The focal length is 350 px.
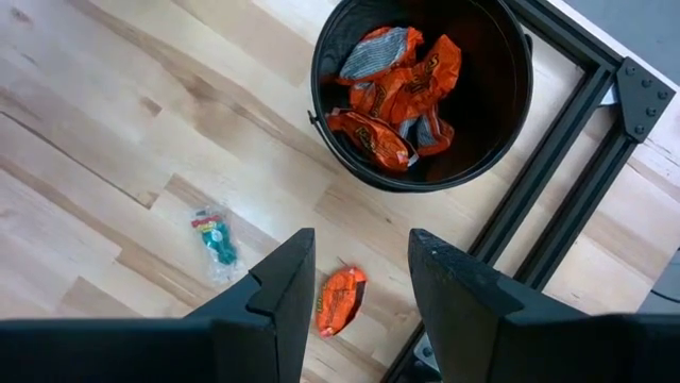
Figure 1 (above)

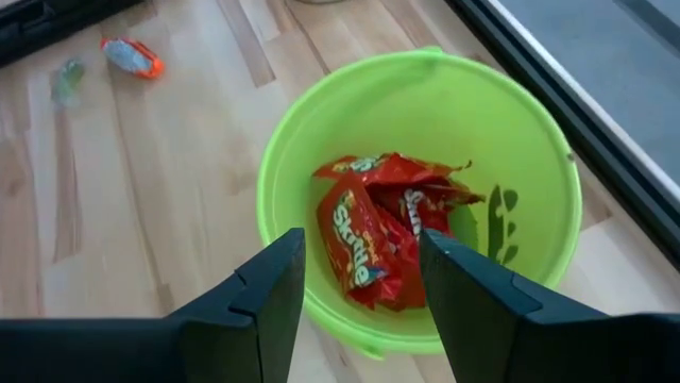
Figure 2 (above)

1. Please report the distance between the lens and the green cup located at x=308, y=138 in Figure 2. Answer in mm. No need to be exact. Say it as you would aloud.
Two hundred one millimetres.
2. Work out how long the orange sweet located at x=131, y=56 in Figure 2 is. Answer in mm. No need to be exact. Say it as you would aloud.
Seventy-six millimetres.
